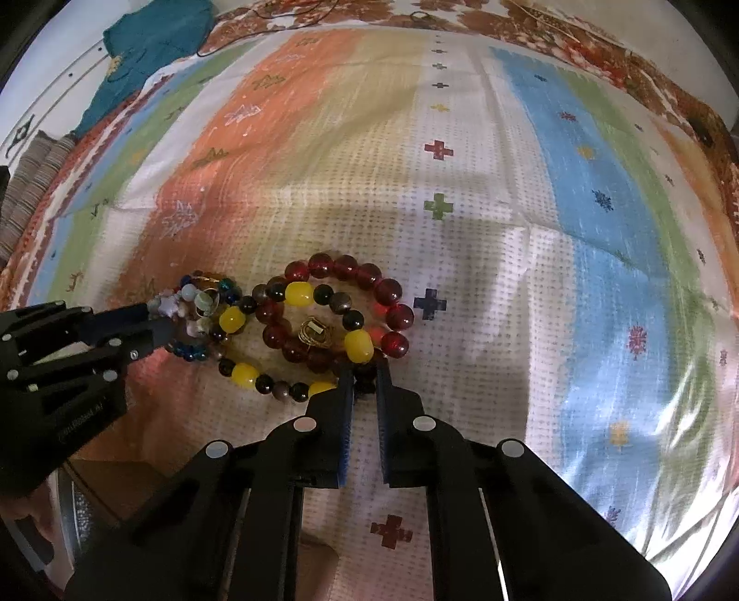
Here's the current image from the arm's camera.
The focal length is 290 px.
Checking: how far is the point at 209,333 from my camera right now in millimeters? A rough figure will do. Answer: About 140 millimeters
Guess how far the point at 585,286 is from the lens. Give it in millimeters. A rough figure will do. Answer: About 129 millimeters
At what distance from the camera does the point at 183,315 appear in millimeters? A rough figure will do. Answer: About 143 millimeters
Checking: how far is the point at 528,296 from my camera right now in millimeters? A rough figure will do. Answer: About 131 millimeters
